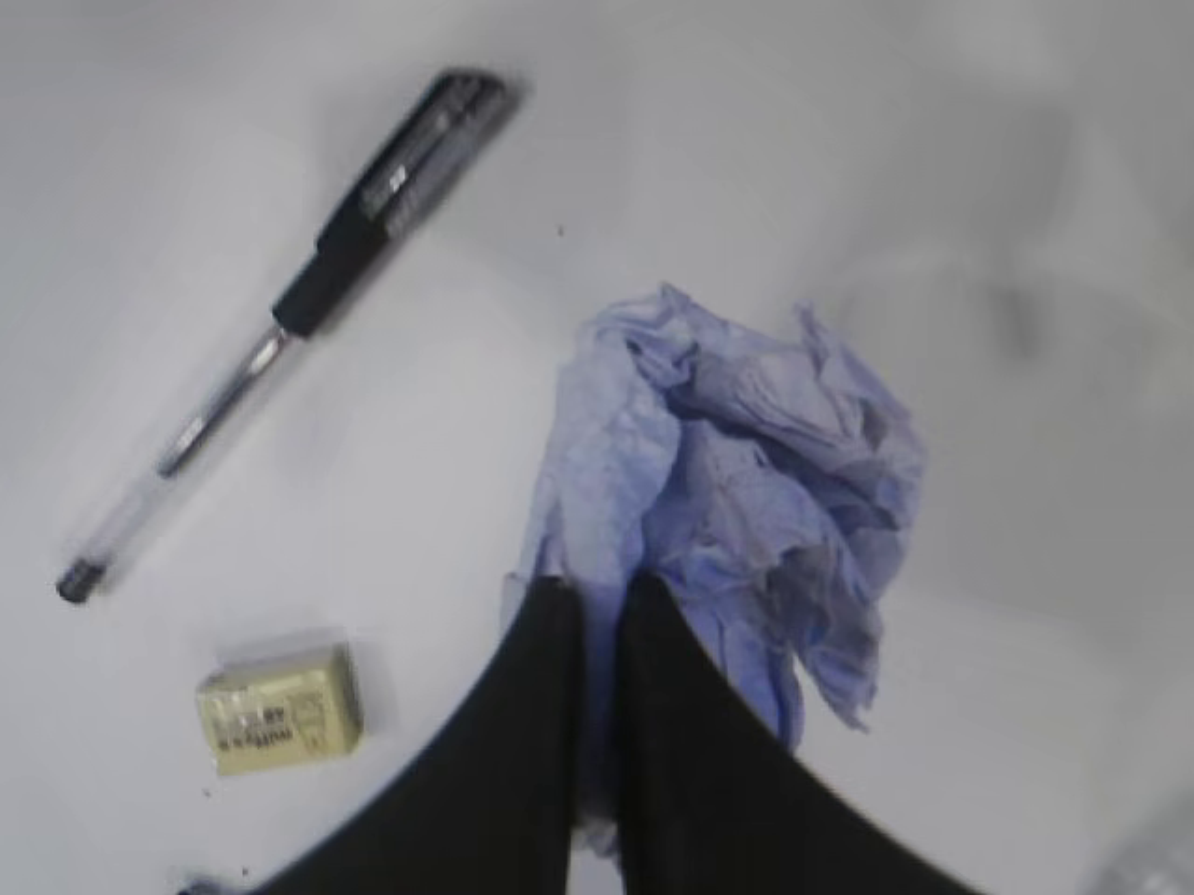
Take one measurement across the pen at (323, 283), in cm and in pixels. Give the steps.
Real span: about 15.3 cm
Endpoints: (68, 602), (490, 75)
Span in pixels = sqrt((490 - 68)^2 + (602 - 75)^2) = 675 px
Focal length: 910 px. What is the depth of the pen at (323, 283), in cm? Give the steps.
Distance = focal length * real span / span in pixels = 910 * 15.3 / 675 = 20.6 cm
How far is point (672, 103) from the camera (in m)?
0.20
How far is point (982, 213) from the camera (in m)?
0.19
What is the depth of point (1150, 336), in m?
0.20
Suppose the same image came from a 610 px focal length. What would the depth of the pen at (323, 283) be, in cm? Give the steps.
Distance = focal length * real span / span in pixels = 610 * 15.3 / 675 = 13.8 cm
